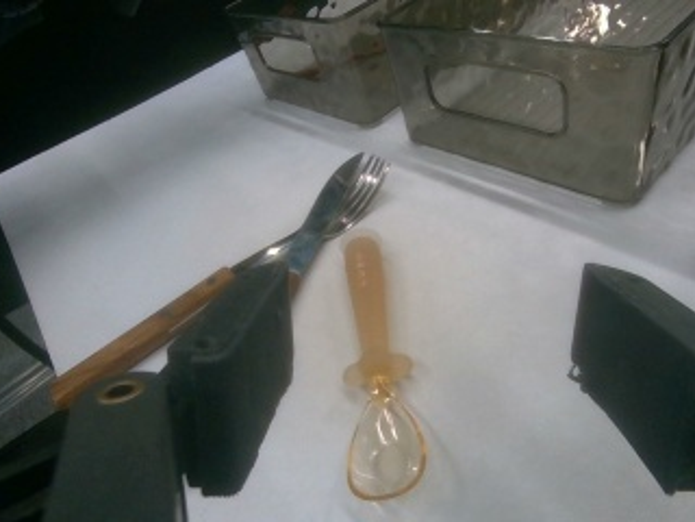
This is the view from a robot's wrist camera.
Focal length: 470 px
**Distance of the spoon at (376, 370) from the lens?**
roughly 18 cm

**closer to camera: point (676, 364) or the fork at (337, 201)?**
point (676, 364)

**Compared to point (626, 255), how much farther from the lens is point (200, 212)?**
roughly 13 cm

